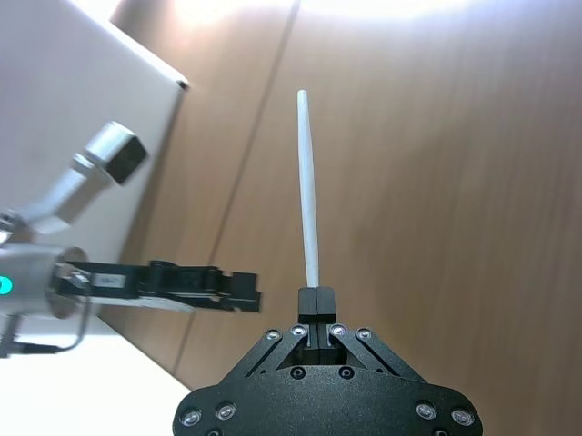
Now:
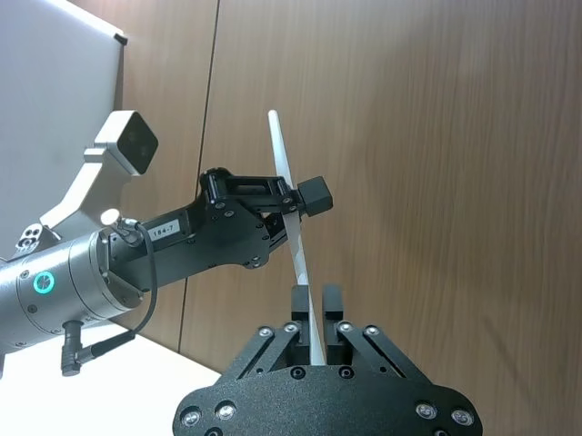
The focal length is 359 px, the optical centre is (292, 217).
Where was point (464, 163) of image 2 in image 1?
[432, 228]
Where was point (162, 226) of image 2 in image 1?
moved
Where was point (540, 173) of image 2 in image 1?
[490, 249]
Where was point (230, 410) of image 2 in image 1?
on the gripper
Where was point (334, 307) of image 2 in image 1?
on the gripper
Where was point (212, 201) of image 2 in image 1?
moved
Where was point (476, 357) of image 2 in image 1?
hidden
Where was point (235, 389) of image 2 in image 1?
on the gripper
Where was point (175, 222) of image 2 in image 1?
moved
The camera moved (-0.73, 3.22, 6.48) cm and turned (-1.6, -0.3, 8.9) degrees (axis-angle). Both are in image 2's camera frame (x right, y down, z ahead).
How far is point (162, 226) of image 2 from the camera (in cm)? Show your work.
In image 1: it moved, so can't triangulate
Depth ≈ 22.7 cm
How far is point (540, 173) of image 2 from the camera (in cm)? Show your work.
In image 1: (490, 249)
Lens distortion: small
With the camera's turn undone = (490, 249) rotated by (1.6, 0.3, -8.9) degrees = (494, 208)
Shift in x = 494 - 540 = -46 px
Pixels from centre = 494 - 292 = 202 px
Depth = (focal length · move right - pixels from centre · move ahead) / shift = (359 · (-0.73) - 202 · 6.48) / (-46) = (-262.07 - 1308.96) / (-46) = -1571.03 / (-46) = 34.2 cm
